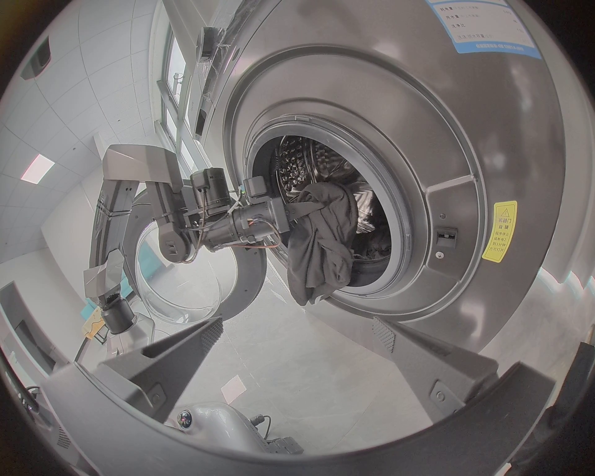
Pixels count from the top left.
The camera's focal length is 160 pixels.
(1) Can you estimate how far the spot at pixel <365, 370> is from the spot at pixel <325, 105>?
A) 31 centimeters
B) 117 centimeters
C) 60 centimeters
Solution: C
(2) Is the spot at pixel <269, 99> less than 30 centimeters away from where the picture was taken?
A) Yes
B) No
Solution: A
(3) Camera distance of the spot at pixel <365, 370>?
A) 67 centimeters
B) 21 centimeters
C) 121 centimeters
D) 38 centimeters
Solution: D
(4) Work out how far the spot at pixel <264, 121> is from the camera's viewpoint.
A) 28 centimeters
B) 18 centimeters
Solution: B
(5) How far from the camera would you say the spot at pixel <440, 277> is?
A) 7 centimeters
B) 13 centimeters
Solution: B
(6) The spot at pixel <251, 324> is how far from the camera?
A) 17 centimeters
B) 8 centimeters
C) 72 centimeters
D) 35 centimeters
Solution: C
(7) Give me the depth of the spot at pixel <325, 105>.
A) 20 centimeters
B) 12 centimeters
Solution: B
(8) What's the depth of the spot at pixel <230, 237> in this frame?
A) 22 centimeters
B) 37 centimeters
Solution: A
